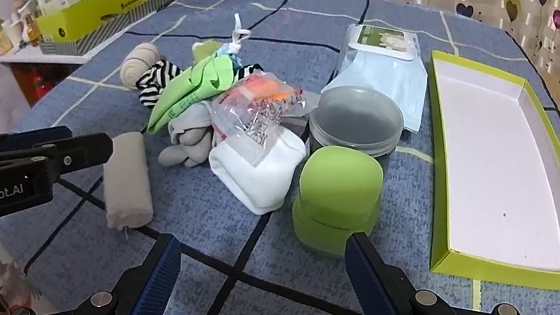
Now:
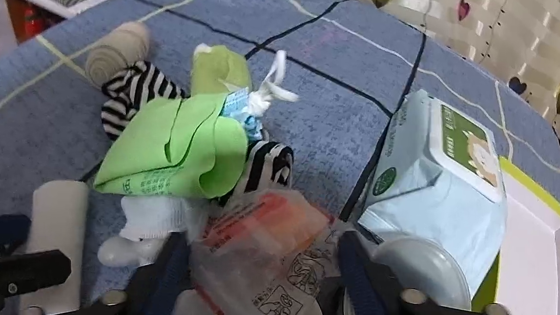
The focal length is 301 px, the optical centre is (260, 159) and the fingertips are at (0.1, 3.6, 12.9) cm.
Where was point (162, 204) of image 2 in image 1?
[193, 109]
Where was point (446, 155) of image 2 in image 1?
[360, 44]
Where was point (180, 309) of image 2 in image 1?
[214, 153]
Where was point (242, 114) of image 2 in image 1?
[227, 53]
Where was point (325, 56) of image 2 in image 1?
[287, 32]
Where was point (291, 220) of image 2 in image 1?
[261, 82]
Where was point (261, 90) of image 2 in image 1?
[235, 39]
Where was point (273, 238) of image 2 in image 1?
[254, 92]
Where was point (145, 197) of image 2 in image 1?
[182, 111]
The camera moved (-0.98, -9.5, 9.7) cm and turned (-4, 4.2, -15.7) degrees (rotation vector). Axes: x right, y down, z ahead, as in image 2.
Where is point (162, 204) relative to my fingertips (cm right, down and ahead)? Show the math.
Match in image 1: (193, 109)
Lens distortion: small
With the camera's turn undone = (193, 109) rotated by (4, -4.2, 15.7) degrees = (188, 66)
Disparity in y = 66 - 204 = -138 px
Pixels from centre = 66 - 159 = -93 px
Depth = (focal length * move down - pixels from centre * move ahead) / disparity = (301 * (-9.5) - (-93) * 9.7) / (-138) = (-2859.5 - (-902.1)) / (-138) = -1957.4 / (-138) = 14.2 cm
Right of the camera ~ -4.8 cm
Down from the camera ~ 2.2 cm
From the fingertips = (right, down, depth) - fingertips = (-4.8, 2.2, 14.2) - (0.1, 3.6, 12.9) = (-4.9, -1.4, 1.3) cm
Between the fingers? no
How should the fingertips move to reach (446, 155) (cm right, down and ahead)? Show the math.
Match in image 1: (360, 44)
Lens distortion: too large to triangulate
Estimated depth ~ 15.5 cm
Right of the camera ~ 11.1 cm
Down from the camera ~ -0.2 cm
From the fingertips = (right, down, depth) - fingertips = (11.1, -0.2, 15.5) - (0.1, 3.6, 12.9) = (11.0, -3.8, 2.6) cm
Between the fingers? no
